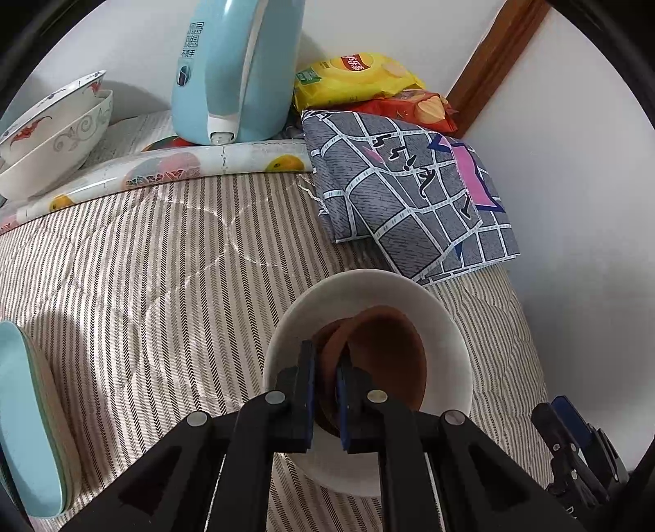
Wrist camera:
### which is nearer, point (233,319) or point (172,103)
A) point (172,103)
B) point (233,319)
B) point (233,319)

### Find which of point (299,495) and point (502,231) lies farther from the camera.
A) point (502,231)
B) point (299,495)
A) point (502,231)

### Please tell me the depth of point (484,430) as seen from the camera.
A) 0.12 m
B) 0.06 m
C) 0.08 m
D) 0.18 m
D) 0.18 m

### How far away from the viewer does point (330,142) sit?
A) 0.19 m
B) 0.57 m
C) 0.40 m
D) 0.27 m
A) 0.19 m

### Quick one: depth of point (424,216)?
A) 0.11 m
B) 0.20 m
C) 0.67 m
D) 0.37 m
B) 0.20 m

